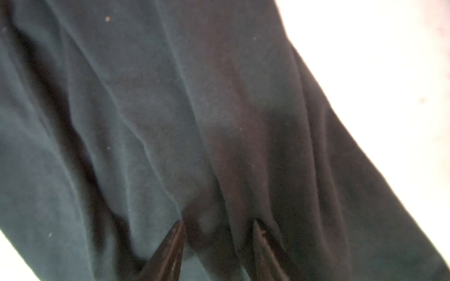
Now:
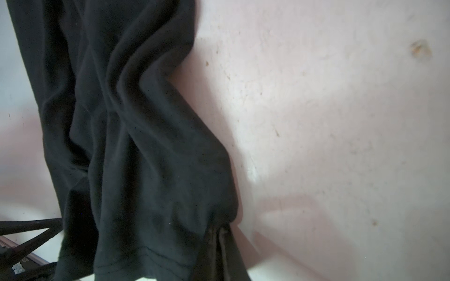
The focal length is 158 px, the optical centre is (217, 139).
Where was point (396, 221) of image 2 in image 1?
out of view
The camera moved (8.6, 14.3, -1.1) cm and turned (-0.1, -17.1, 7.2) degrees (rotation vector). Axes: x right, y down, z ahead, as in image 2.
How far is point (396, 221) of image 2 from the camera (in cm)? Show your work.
Match in image 1: out of view, so can't triangulate
Depth by eye ~ 6.7 cm
